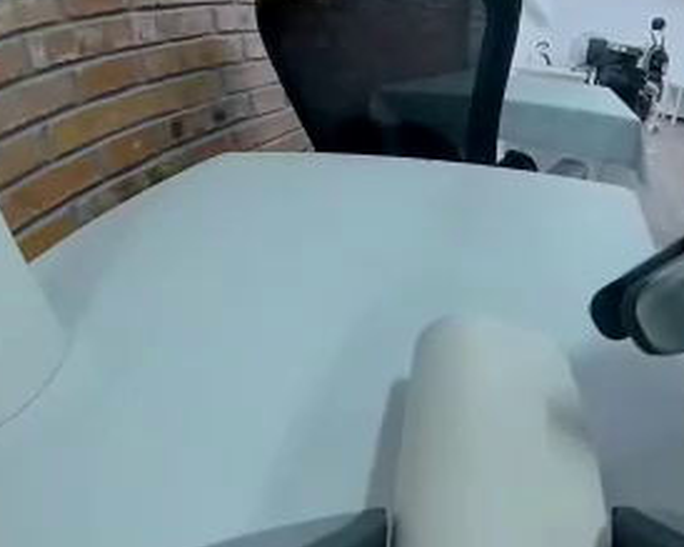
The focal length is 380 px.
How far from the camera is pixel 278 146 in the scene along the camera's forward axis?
3.079ft

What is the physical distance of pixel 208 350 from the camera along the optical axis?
0.737 feet

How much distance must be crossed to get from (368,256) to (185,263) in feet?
0.489

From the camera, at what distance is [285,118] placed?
0.943m

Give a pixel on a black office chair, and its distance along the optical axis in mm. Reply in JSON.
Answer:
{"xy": [393, 36], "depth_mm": 537}

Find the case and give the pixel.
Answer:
(488, 538)

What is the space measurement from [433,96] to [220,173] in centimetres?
32.7

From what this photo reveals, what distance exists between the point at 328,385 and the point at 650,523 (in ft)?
0.494

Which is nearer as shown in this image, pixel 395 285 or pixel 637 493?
pixel 637 493

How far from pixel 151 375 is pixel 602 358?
248 millimetres

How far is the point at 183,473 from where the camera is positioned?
0.159 m

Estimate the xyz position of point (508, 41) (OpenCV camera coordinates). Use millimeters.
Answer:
(190, -316, 433)

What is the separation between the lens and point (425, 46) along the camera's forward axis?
1.694 ft

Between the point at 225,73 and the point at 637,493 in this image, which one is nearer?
the point at 637,493

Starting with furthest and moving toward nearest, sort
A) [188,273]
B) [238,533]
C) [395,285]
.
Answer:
[188,273] → [395,285] → [238,533]

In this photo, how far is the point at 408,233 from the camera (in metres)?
0.306

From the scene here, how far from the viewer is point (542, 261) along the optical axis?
244 millimetres

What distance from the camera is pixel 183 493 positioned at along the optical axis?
0.495 feet

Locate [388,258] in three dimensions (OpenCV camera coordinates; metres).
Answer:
(0.032, -0.011, 0.277)
